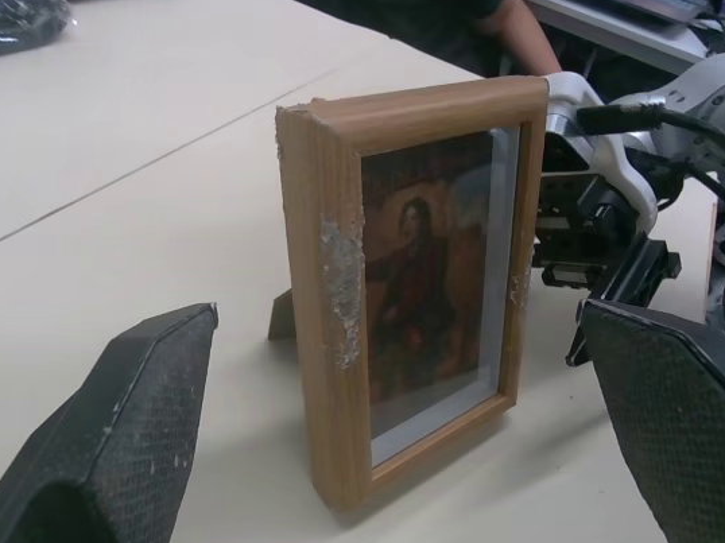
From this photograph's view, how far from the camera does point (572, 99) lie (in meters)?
0.258

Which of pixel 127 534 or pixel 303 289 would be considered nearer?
pixel 127 534

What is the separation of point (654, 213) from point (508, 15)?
0.874 metres

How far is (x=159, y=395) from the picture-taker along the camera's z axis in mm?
71

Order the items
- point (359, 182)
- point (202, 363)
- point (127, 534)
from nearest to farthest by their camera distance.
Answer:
point (127, 534) < point (202, 363) < point (359, 182)

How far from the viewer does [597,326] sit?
9.9 centimetres

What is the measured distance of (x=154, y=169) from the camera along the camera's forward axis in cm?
36.4

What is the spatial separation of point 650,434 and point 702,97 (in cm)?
29.1

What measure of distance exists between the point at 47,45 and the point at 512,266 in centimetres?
46.9

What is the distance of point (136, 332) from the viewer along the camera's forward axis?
7.8 centimetres

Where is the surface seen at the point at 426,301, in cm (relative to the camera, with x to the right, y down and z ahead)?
(2.5, 1.2, 21.4)

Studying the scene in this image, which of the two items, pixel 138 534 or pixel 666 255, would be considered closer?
pixel 138 534

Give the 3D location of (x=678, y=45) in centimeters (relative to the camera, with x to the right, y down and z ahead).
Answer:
(55.5, -39.9, 95.7)

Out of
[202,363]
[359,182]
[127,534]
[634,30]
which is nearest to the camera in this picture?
[127,534]

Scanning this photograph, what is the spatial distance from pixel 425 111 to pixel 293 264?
0.221 feet

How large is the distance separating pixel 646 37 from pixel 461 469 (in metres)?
0.989

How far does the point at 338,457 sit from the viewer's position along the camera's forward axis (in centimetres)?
20.1

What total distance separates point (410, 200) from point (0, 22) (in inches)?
17.90

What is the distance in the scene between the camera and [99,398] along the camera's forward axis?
63mm

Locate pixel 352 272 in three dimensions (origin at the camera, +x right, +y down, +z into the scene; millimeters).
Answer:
(-4, 0, 177)

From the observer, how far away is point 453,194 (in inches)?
7.98

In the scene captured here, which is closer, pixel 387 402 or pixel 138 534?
pixel 138 534

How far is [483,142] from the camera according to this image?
0.659 ft
